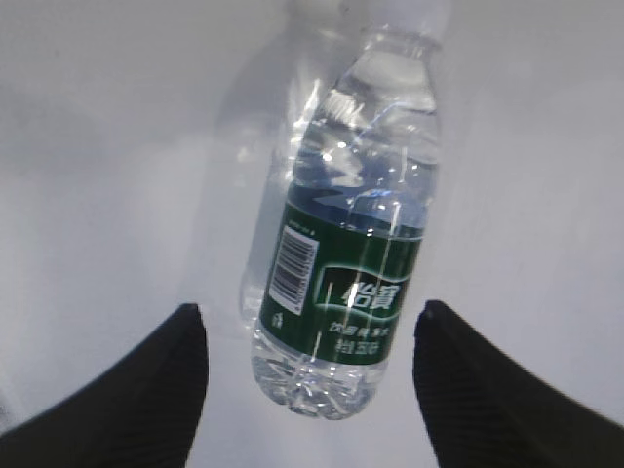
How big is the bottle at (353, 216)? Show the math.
Actual size ≈ 15.8 cm
Edges: (305, 414), (400, 31)
Apparent size = sqrt((400 - 305)^2 + (414 - 31)^2) = 395 px
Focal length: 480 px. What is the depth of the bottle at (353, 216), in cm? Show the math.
Depth = focal length * actual size / apparent size = 480 * 15.8 / 395 = 19.2 cm
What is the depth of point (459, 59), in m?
0.229
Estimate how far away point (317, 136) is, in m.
0.191
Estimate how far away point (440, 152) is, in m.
0.237
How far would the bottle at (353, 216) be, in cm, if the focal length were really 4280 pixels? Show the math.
Depth = focal length * actual size / apparent size = 4280 * 15.8 / 395 = 171.2 cm
